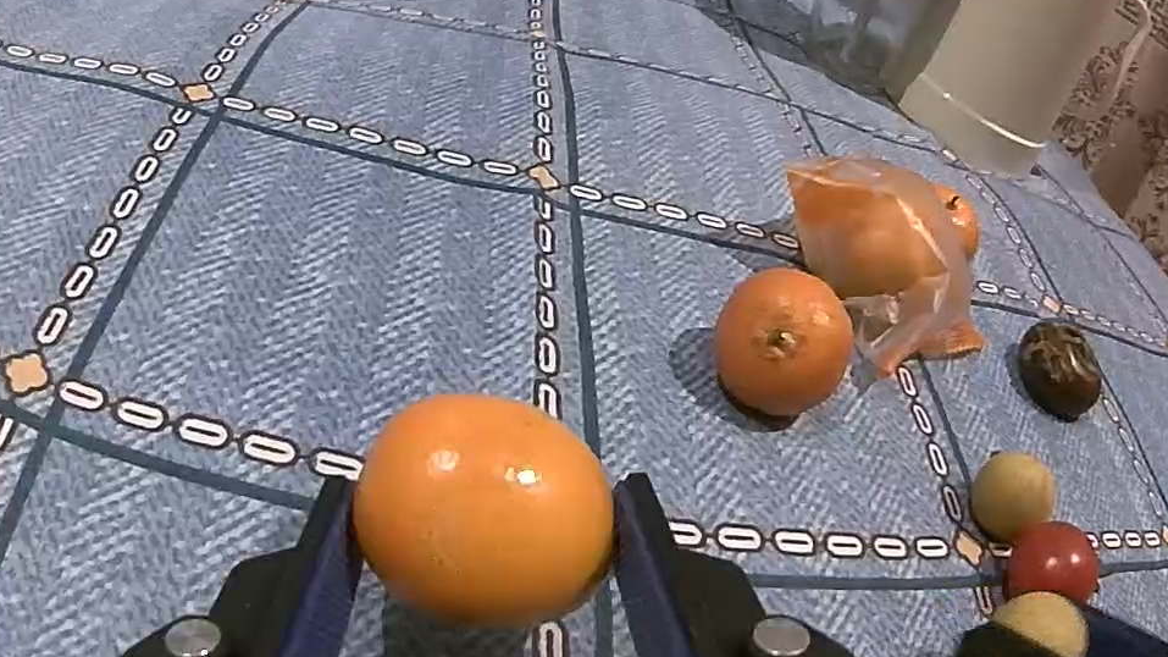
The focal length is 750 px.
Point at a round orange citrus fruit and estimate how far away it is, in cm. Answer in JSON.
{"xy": [477, 501], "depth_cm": 10.2}
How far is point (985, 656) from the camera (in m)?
0.117
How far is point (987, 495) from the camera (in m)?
0.177
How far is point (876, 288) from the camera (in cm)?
22.5
